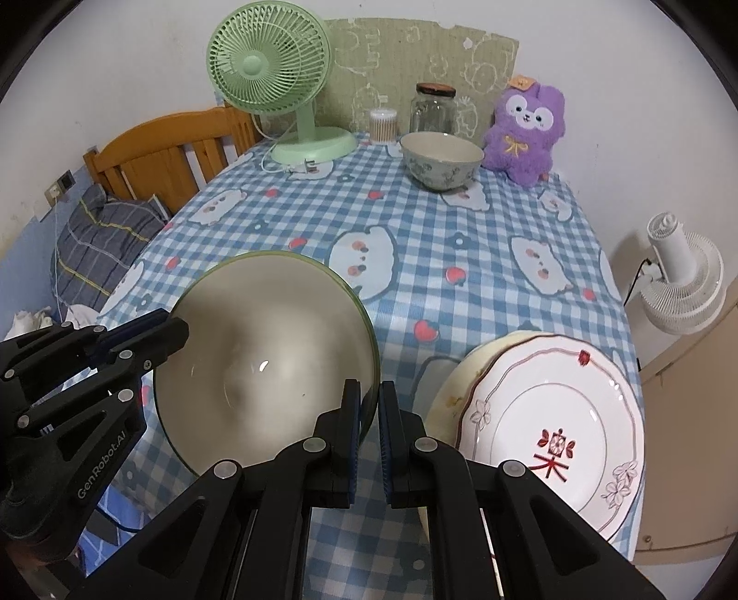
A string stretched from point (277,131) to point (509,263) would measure 60.8 centimetres.
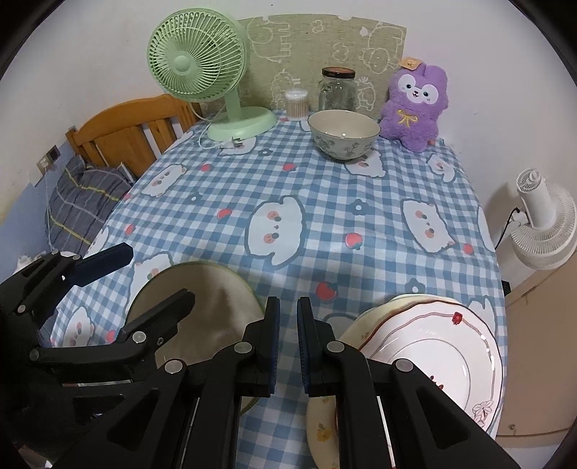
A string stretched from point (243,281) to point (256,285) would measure 9.6 centimetres.
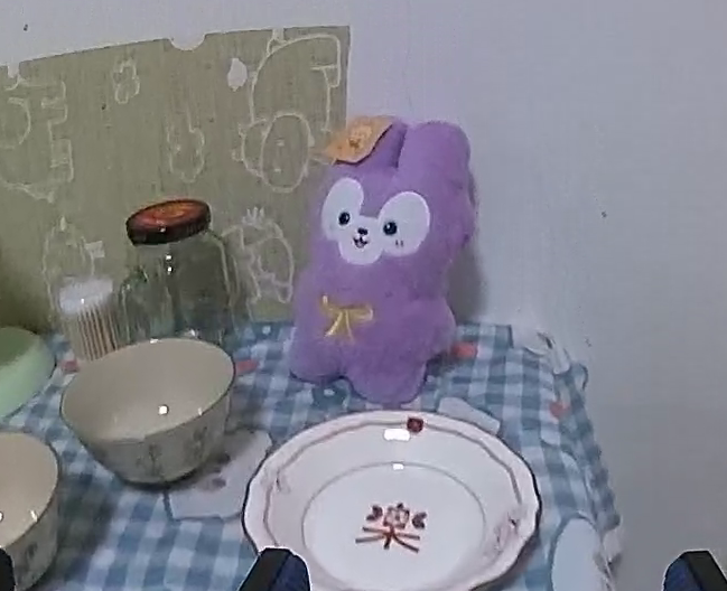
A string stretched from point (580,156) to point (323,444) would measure 33.1 centimetres.
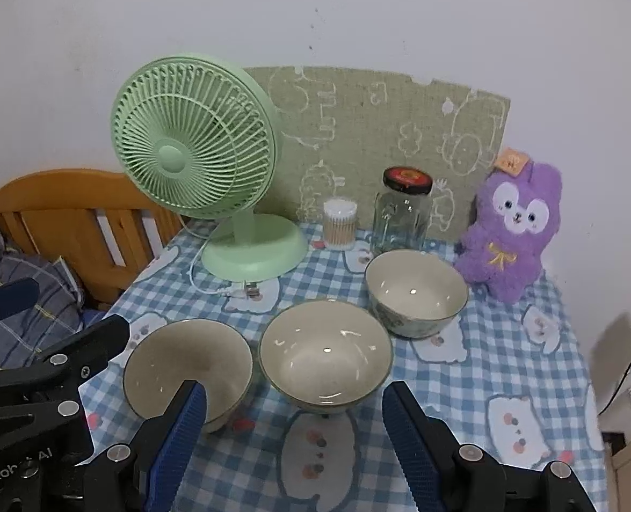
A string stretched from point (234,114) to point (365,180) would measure 28.8 centimetres.
